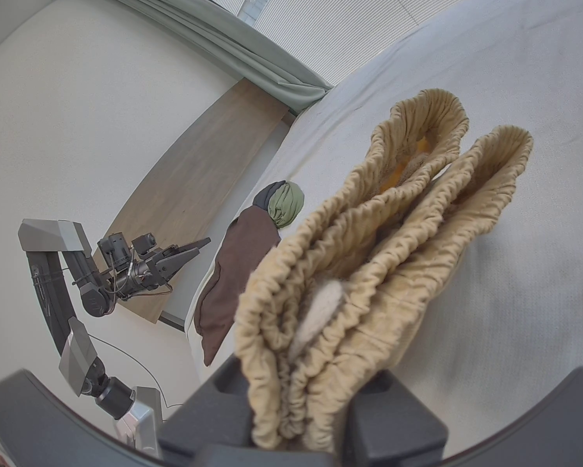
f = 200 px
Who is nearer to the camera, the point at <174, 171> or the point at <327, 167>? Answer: The point at <327, 167>.
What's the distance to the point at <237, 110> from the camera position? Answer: 1.066 meters.
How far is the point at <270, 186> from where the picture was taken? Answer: 0.610 meters.
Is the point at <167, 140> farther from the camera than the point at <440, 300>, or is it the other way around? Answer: The point at <167, 140>.
